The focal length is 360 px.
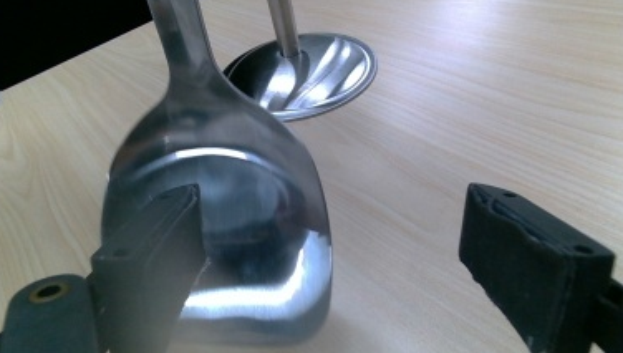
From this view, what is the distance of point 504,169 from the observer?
0.701 feet

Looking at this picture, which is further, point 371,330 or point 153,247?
point 371,330

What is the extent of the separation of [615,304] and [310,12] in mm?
422

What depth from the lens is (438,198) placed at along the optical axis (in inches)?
8.15

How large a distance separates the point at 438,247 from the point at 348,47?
22.1 centimetres

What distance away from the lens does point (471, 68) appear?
292mm

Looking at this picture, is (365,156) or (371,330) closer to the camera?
(371,330)

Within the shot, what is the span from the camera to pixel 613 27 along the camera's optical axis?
0.302 meters

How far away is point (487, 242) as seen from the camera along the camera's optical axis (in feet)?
0.282

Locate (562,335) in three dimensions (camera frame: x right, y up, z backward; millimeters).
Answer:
(47, -30, -68)

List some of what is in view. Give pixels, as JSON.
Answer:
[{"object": "blade", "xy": [227, 224]}]

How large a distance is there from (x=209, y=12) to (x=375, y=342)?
46.8cm

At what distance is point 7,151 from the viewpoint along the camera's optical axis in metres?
0.320

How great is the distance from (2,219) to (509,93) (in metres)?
0.378

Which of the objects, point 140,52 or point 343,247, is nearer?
point 343,247

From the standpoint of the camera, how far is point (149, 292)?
6.6cm

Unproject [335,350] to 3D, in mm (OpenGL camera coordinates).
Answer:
(10, -77, -157)

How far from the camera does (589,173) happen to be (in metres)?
0.203
